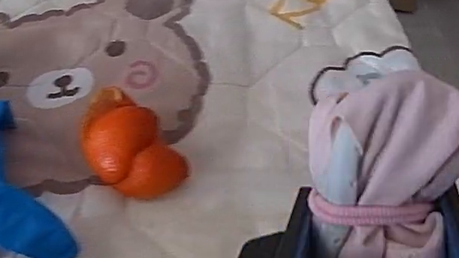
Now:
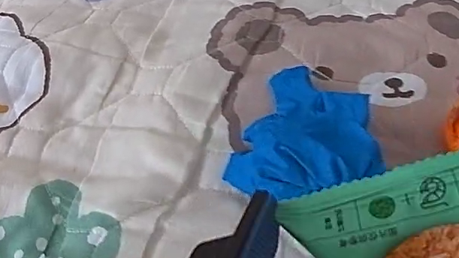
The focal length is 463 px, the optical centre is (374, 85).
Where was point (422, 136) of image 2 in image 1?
[72, 139]
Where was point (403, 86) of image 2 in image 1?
[70, 83]
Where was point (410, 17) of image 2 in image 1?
[109, 3]
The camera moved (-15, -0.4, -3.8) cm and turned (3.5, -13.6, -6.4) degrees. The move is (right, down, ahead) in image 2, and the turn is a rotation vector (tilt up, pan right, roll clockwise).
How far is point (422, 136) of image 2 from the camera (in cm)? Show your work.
In image 1: (72, 139)
Lens distortion: too large to triangulate
Depth by eye: about 29.5 cm
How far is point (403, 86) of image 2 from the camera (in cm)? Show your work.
In image 1: (70, 83)
Lens distortion: too large to triangulate
Depth by eye: about 32.6 cm
